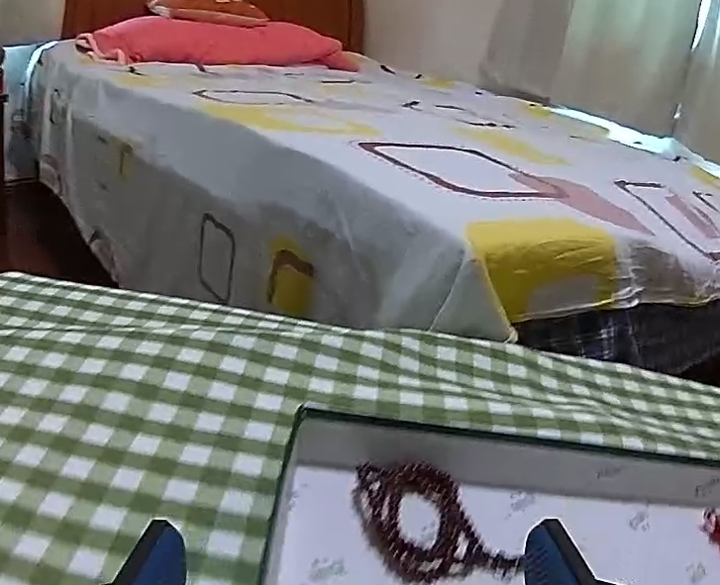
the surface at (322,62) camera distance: 214.0 centimeters
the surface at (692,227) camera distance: 96.5 centimeters
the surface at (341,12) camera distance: 267.5 centimeters
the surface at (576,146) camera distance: 129.9 centimeters
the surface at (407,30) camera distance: 255.8 centimeters
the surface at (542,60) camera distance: 193.7 centimeters
